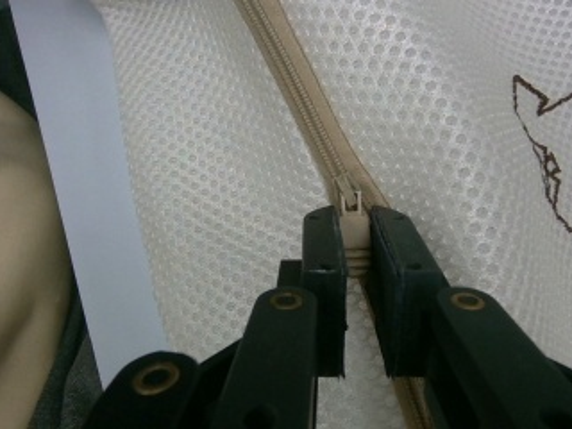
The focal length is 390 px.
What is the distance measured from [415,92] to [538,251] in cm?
6.5

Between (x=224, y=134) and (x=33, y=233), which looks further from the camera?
(x=33, y=233)

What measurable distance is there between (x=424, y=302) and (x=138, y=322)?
0.333ft

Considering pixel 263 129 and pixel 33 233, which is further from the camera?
pixel 33 233

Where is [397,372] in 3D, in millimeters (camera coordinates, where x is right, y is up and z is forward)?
(22, -31, 74)

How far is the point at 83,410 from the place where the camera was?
171mm

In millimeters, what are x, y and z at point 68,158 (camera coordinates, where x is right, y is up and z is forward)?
(-81, 21, 152)

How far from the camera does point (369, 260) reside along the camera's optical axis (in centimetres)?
9.0

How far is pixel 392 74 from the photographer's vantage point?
0.370 ft

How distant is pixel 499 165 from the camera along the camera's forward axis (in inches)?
4.42

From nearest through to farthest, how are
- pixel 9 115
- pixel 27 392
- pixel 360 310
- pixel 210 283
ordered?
pixel 360 310 → pixel 210 283 → pixel 27 392 → pixel 9 115

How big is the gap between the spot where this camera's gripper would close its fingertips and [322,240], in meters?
0.031

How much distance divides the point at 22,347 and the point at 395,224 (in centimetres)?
18.4

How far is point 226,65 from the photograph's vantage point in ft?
0.439

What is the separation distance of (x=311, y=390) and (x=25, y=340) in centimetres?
18.5

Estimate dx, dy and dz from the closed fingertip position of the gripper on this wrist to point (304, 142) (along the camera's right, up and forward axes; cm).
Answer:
(-1.4, 2.5, -1.1)

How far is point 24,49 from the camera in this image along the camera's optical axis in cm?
16.5

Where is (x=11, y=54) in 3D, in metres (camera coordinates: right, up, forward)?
(-0.172, 0.101, 0.259)

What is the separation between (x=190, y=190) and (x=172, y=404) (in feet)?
0.283

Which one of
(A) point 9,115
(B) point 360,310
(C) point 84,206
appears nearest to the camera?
(B) point 360,310

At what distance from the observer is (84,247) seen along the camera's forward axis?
0.468 feet

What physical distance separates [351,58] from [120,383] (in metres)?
0.100

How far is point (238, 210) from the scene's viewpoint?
127mm

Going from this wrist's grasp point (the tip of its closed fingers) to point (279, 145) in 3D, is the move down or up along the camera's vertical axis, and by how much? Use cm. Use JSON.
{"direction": "up", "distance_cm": 2.8}

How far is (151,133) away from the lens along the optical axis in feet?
0.458

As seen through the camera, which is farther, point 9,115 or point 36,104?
point 9,115

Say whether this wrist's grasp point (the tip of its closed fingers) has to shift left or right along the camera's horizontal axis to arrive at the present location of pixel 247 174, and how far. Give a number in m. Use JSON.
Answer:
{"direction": "left", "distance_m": 0.031}
